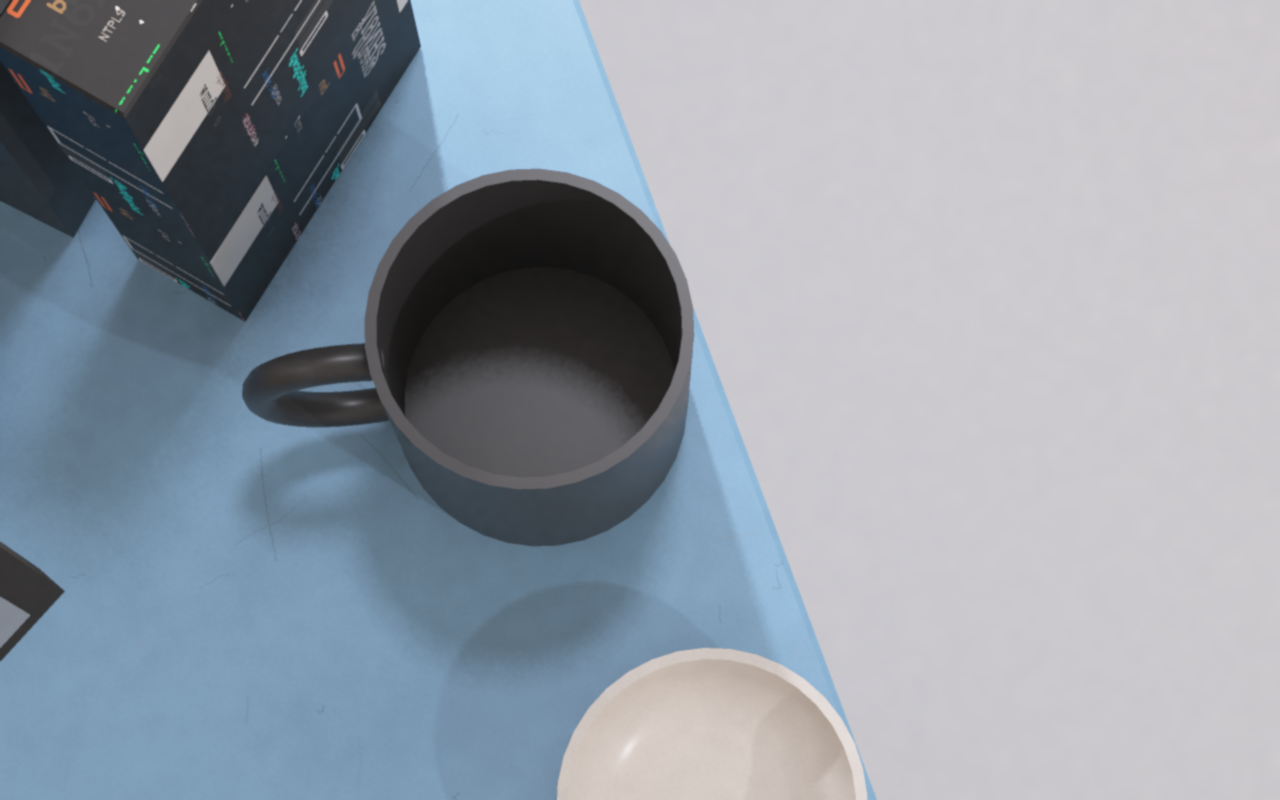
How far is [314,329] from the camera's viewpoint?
2.562 ft

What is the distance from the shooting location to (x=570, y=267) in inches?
30.61

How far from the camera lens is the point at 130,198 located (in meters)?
0.692

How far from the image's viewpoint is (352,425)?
0.753 m

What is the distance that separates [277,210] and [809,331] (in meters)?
0.934

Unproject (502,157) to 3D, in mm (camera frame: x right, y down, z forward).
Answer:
(-40, -71, 792)

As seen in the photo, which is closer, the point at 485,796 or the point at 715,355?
the point at 485,796

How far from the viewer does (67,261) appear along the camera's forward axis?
2.575 feet

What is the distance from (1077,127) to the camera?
5.537ft

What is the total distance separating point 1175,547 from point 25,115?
1059 mm

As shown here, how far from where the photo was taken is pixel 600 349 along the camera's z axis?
77.5 cm

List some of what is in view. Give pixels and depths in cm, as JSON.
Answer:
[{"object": "mug", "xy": [515, 357], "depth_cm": 77.5}]

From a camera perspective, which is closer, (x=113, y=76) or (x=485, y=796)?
(x=113, y=76)

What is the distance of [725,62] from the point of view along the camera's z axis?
1696mm

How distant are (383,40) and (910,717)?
931mm

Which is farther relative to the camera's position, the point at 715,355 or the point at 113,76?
the point at 715,355

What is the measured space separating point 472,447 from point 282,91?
5.00 inches

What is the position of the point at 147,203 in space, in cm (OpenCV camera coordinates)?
(-12.4, -5.0, 68.4)
